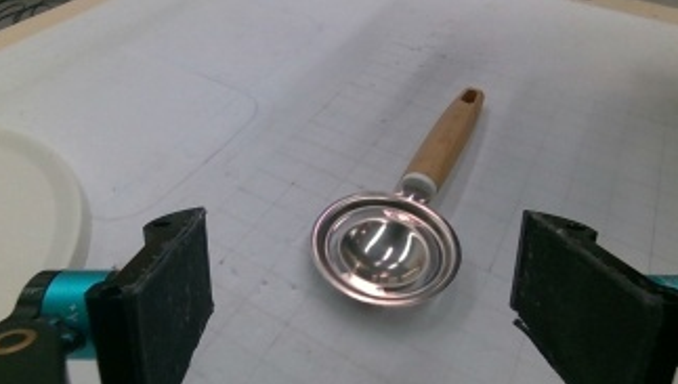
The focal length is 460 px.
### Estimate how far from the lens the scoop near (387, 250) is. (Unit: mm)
The scoop near (387, 250) has a depth from the camera of 226 mm.

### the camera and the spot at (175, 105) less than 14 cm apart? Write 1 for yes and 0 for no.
0

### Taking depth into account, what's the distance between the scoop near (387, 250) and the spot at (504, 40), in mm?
The distance of the scoop near (387, 250) from the spot at (504, 40) is about 278 mm.

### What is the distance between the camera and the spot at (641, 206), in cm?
From the viewpoint of this photo, the spot at (641, 206) is 27.5 cm away.

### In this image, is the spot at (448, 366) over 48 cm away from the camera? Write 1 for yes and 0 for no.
0

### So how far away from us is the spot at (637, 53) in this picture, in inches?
From the lens, the spot at (637, 53) is about 16.3 in away.

